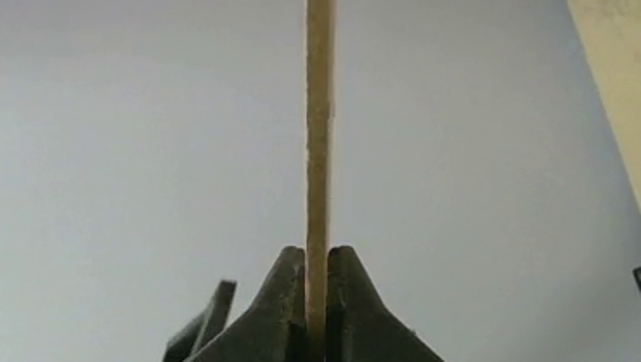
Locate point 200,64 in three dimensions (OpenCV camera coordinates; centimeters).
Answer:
(-10.1, -9.7, 63.2)

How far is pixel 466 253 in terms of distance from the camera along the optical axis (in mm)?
700

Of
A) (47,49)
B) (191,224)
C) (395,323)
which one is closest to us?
(395,323)

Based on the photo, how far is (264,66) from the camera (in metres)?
0.636

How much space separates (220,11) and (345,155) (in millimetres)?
162

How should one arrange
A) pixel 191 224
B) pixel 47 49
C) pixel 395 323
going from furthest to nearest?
1. pixel 191 224
2. pixel 47 49
3. pixel 395 323

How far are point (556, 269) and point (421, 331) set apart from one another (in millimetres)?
142

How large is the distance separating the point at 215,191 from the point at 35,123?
16.1 cm

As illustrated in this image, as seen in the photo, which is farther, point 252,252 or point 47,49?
point 252,252

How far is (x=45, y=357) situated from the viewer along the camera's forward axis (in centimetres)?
69.7

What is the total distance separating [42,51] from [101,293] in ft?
0.724

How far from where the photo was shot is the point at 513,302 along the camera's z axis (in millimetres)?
720

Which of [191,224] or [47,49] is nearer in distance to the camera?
[47,49]

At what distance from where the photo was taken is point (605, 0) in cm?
53.2

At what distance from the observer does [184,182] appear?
659mm

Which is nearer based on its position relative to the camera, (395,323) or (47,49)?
(395,323)

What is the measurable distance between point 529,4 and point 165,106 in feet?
1.050

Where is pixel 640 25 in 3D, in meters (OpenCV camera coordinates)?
(0.213, -0.104, 0.497)

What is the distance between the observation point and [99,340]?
0.697 metres

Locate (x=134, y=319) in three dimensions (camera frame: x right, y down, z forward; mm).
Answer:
(-171, 128, 693)

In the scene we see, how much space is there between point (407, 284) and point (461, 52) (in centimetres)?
21.9

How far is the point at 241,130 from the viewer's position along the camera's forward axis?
65.0 cm

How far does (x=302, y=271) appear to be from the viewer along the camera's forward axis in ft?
0.407
